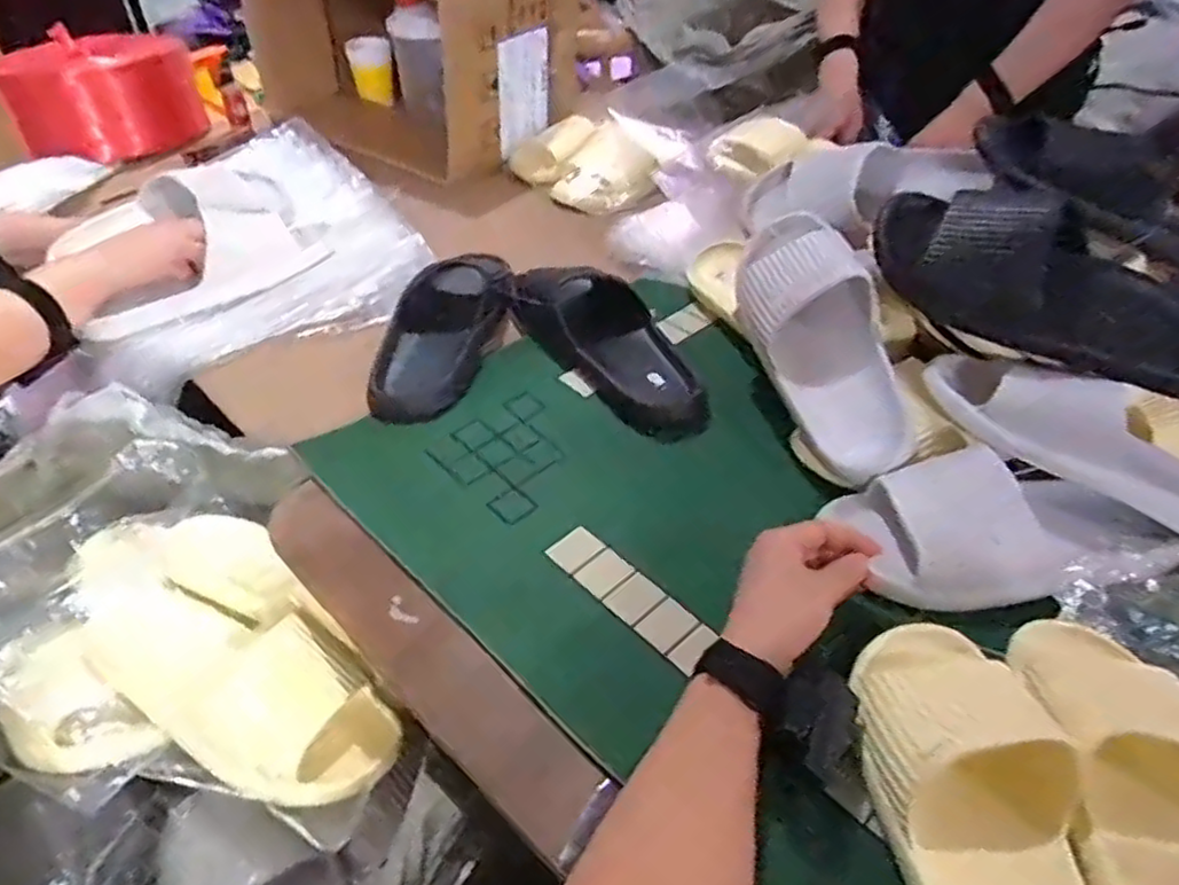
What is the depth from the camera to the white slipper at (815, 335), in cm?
68.3
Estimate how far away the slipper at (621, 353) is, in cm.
76.3
